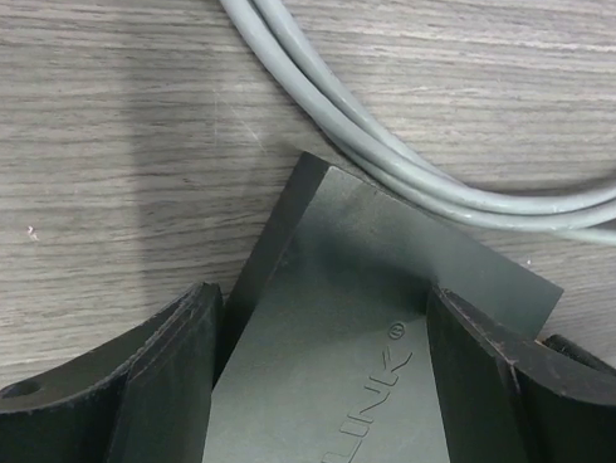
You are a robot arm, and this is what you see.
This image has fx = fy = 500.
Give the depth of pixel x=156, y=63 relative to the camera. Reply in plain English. I'd say 0.134m.
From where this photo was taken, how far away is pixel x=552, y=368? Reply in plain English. Its depth is about 0.082m.
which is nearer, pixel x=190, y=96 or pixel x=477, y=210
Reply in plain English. Pixel x=190, y=96.
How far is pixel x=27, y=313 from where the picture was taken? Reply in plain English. It's roughly 0.143m from the lens.
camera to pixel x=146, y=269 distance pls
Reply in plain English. Somewhere near 0.148m.
